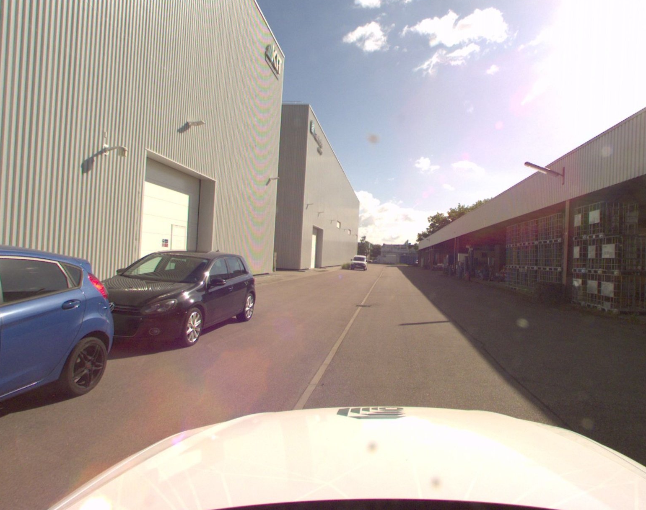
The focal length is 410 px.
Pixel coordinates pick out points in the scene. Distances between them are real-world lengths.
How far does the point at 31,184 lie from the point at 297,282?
527 inches

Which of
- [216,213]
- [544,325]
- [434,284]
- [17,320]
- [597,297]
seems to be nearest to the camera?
[17,320]

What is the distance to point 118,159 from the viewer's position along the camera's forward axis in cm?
1200

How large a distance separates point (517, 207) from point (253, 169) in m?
14.3

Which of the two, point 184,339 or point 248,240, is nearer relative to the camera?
point 184,339

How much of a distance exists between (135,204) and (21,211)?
380 cm

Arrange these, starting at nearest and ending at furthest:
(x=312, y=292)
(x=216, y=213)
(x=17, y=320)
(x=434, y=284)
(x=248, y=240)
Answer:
(x=17, y=320) → (x=312, y=292) → (x=216, y=213) → (x=248, y=240) → (x=434, y=284)

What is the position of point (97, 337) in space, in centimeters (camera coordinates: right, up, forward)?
(-231, -84, 450)

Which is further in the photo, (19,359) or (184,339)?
(184,339)

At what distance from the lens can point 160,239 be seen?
15.3 meters

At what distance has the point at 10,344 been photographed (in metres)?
3.53

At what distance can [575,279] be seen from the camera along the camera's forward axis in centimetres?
1366

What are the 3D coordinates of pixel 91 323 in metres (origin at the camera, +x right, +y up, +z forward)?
(-2.33, -0.69, 4.44)

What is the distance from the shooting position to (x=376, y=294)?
694 inches

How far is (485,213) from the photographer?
27.6 m

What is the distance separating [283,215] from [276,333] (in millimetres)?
28642

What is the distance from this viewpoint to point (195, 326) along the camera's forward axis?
672 cm

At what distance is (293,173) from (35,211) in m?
27.4

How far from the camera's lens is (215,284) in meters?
7.33

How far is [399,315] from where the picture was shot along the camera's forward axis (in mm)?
10939

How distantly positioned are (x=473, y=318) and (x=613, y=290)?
23.1 ft

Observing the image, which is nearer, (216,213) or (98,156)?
(98,156)

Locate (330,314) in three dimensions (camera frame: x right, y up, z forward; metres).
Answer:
(0.26, -1.60, 11.08)
